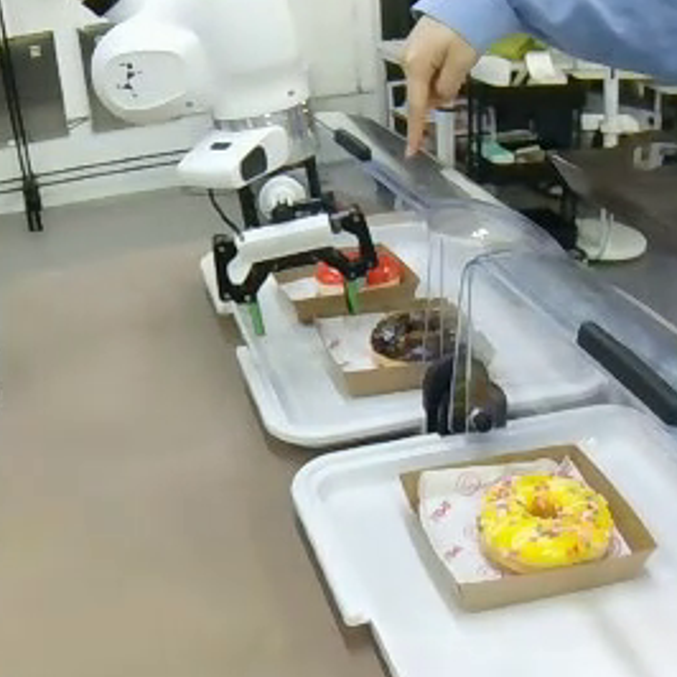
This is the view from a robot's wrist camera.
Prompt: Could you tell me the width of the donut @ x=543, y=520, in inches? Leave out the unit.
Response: 3.6

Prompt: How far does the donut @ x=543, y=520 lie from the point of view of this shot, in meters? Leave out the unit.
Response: 0.602

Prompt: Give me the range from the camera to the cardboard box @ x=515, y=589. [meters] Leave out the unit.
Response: 0.571

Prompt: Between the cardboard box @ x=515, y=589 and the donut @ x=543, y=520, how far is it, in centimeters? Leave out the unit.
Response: 5.9

